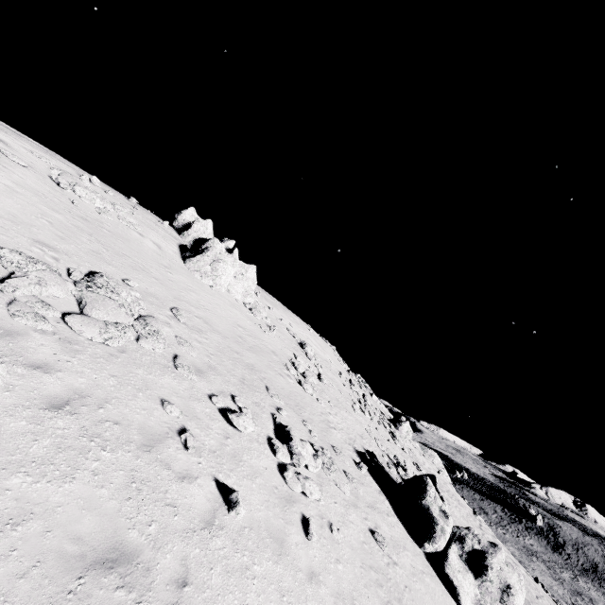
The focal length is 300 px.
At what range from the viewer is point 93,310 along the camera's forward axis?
941 centimetres

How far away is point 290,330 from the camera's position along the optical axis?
94.6 feet

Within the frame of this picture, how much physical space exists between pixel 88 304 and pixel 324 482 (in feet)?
35.3

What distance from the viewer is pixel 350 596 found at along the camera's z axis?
8281 mm

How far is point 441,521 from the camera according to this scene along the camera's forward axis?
14.4m

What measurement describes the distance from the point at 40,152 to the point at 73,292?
15.1 meters

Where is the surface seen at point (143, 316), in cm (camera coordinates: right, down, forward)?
(-609, 52, 1156)

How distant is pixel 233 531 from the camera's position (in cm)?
711

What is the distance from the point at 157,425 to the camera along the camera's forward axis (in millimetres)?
7996

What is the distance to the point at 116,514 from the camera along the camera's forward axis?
5.62 meters

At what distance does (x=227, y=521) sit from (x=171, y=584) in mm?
1968

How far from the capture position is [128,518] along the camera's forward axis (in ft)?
18.7

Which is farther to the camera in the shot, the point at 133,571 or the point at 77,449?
the point at 77,449

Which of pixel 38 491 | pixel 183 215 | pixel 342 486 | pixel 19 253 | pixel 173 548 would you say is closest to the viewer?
pixel 38 491

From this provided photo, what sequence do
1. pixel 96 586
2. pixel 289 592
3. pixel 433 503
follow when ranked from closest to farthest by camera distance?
pixel 96 586 < pixel 289 592 < pixel 433 503

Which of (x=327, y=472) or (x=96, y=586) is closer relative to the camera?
(x=96, y=586)

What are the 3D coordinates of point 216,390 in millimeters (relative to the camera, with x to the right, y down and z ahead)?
(-3279, 3351, 11469)

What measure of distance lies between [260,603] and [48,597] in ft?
13.0

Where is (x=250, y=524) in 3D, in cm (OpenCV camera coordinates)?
(-131, 563, 768)

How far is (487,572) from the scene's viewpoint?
44.0 ft

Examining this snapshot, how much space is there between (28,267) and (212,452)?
7.68 meters

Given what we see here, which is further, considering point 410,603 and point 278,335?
point 278,335

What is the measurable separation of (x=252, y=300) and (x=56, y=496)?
19840 mm
